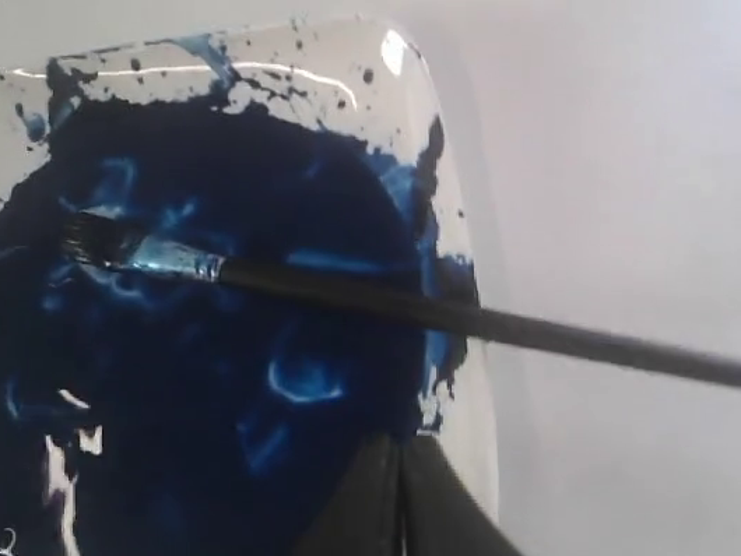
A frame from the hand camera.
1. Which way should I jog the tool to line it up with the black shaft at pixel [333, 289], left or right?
Left.
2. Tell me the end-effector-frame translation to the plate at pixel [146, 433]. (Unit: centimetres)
Left: 9.0 cm, down: 6.2 cm and forward: 12.7 cm.
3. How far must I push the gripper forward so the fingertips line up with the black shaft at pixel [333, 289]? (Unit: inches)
About 5.9 in.
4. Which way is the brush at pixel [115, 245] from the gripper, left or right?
Left.
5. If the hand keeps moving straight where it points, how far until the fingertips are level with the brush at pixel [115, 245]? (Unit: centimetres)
About 17.3 cm.
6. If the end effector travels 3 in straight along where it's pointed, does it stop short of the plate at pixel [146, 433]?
Yes.
